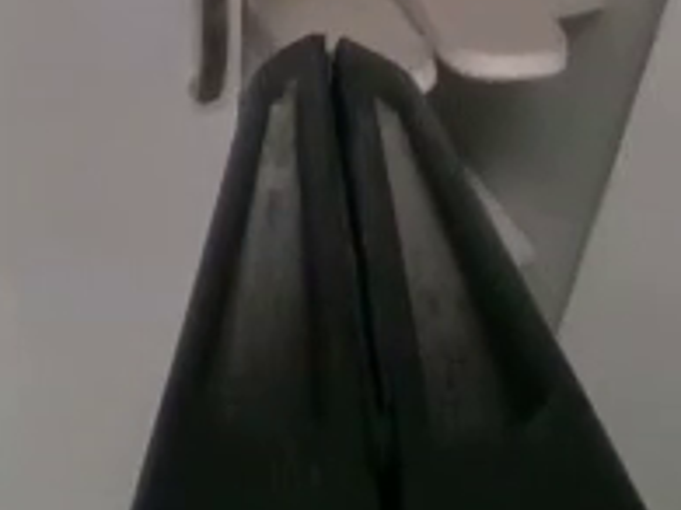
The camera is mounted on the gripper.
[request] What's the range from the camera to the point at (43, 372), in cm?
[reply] 51.2 cm, roughly.
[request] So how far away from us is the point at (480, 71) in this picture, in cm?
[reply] It's about 53.2 cm away.
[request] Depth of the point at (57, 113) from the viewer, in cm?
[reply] Its depth is about 41.3 cm.
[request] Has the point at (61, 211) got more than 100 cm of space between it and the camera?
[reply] No
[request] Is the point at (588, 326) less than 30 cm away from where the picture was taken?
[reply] No
